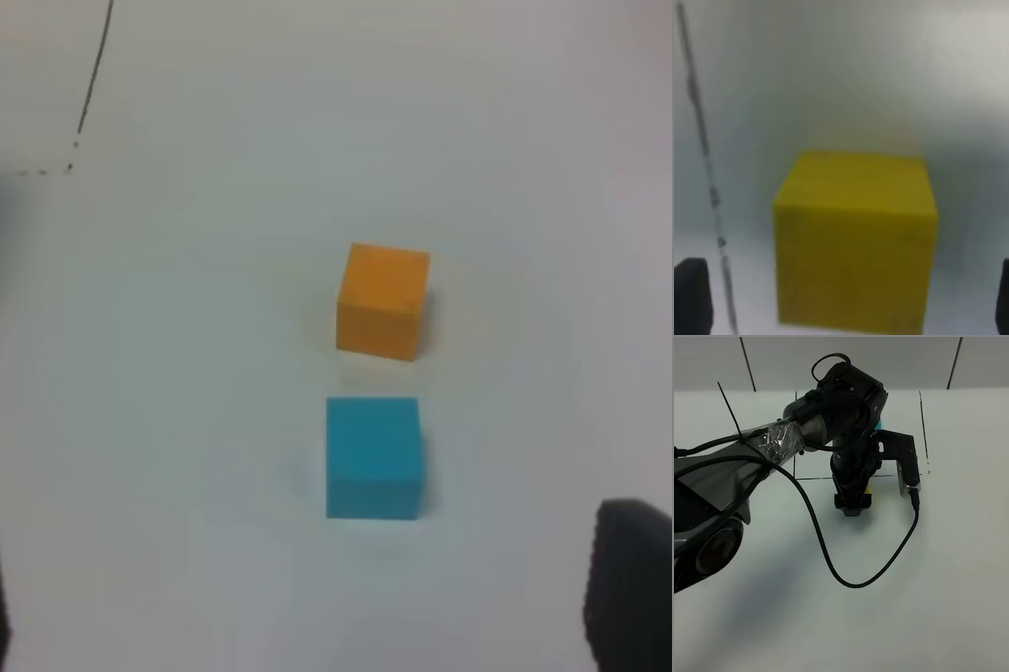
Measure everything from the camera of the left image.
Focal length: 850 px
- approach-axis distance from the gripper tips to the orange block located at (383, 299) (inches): 11
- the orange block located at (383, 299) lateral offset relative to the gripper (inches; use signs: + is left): -3
